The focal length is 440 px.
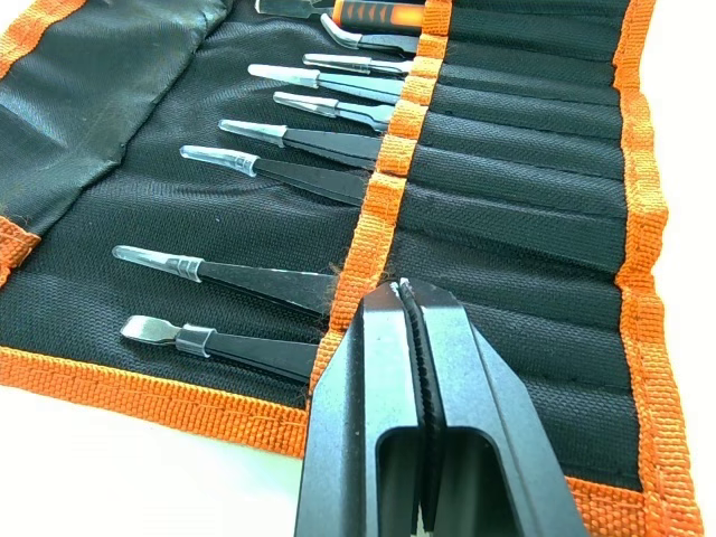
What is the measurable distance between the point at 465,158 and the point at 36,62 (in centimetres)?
14.7

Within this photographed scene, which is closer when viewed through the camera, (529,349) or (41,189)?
(529,349)

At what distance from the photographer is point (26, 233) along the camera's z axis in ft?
0.38

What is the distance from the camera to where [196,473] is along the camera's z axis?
91 mm

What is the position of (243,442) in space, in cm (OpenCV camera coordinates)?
(-2.4, 3.7, 9.2)

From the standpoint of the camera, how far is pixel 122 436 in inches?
3.75

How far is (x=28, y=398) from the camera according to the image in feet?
0.33

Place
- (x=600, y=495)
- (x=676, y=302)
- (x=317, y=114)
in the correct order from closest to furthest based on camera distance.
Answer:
1. (x=600, y=495)
2. (x=676, y=302)
3. (x=317, y=114)

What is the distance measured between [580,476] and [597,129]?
0.10 meters

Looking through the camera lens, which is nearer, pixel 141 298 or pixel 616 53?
pixel 141 298

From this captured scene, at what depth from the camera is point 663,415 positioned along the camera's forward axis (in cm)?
9.0

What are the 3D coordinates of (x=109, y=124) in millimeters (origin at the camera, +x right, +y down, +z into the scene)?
(-79, -46, 139)

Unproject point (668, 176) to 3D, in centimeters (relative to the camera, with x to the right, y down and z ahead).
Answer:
(8.6, -2.5, 12.0)

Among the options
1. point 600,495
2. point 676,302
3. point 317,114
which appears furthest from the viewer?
point 317,114

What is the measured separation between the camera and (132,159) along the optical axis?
0.450 feet

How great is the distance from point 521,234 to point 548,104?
0.05 m

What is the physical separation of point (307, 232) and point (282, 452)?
0.06 meters

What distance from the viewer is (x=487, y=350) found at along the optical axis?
0.07m

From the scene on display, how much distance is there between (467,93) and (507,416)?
0.360ft

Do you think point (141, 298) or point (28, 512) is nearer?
point (28, 512)

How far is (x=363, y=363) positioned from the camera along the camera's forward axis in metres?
0.07

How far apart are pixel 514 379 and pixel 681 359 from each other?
5.8cm

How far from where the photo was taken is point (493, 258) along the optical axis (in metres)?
0.11
